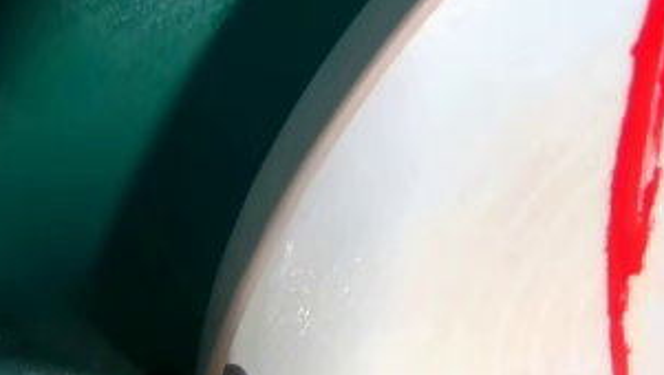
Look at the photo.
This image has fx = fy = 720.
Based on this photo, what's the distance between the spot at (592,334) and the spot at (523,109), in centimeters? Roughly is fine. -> 5
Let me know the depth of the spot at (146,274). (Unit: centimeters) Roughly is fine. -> 9
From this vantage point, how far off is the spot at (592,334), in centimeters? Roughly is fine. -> 12
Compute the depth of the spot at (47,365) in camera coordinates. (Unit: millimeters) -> 90
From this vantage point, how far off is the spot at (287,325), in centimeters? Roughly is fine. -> 9
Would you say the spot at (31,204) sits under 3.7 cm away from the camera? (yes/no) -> No
